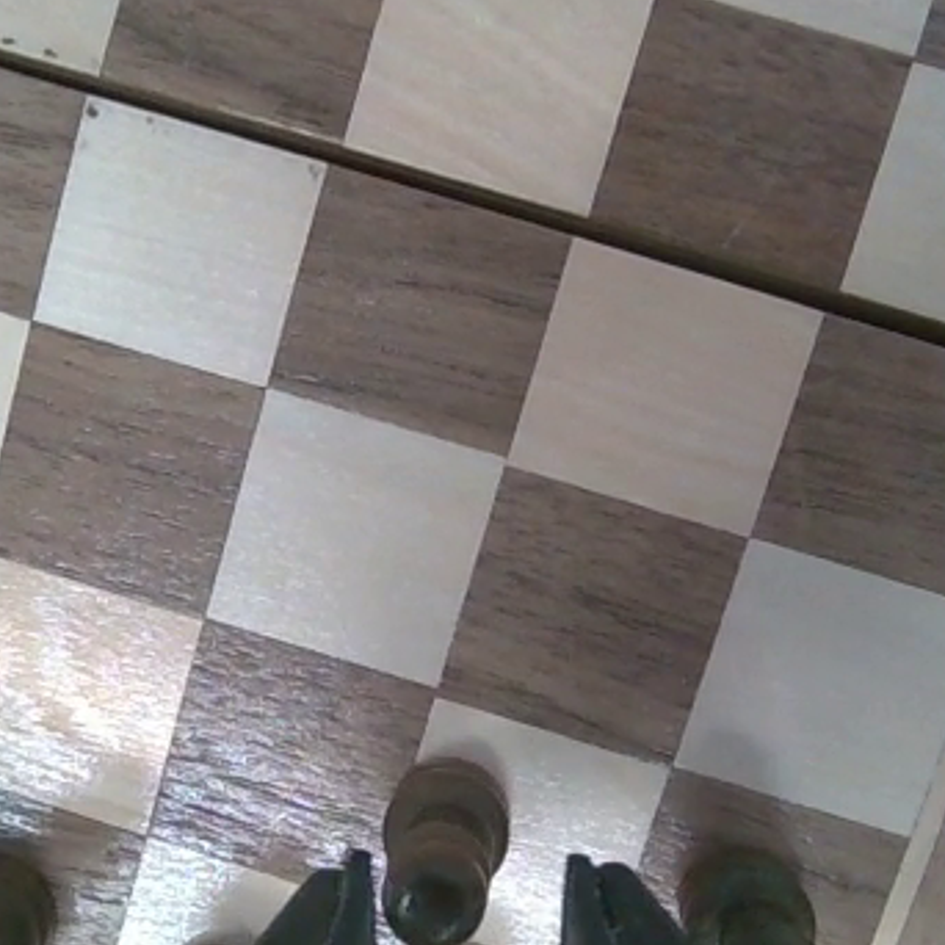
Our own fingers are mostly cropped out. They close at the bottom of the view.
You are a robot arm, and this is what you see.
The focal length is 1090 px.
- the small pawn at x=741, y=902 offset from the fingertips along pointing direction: 0.024 m
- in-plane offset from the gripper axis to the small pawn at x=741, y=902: 0.032 m to the right / 0.020 m down
